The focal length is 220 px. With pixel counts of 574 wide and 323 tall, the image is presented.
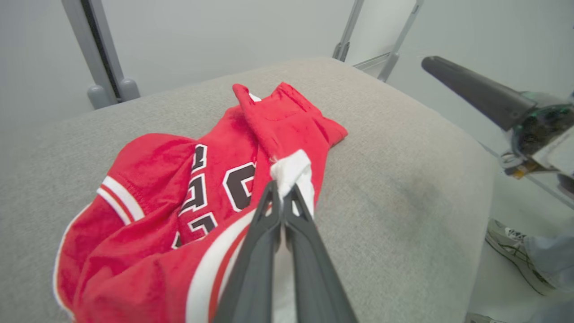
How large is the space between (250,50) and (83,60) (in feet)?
1.531

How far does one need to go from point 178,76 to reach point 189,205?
1.994ft

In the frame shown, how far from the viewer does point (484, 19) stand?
0.711 metres

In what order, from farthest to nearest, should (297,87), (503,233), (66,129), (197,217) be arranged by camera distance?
1. (503,233)
2. (297,87)
3. (66,129)
4. (197,217)

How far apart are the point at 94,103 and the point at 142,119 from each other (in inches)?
14.85

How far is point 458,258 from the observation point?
0.245 m

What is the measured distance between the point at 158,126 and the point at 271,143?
160mm

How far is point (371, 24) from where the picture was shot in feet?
3.728

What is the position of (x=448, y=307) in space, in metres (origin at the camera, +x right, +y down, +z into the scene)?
(0.157, 0.134, 0.205)

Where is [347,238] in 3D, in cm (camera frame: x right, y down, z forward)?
(6.1, 6.8, 21.9)

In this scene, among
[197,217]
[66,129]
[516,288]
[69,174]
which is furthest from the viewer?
[516,288]

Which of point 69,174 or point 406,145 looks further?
point 406,145

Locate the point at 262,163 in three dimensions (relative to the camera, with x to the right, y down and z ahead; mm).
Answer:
(-23, -6, 204)

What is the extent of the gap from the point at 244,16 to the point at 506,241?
109.7cm

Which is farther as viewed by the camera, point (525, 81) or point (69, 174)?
point (525, 81)

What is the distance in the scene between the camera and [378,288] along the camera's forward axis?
197mm

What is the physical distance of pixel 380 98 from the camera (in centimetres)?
45.1

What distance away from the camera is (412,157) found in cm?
33.6

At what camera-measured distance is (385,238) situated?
9.11 inches

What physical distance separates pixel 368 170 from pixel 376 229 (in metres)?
0.085

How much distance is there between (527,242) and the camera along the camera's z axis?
63.1 cm

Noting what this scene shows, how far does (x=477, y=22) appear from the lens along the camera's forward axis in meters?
0.727
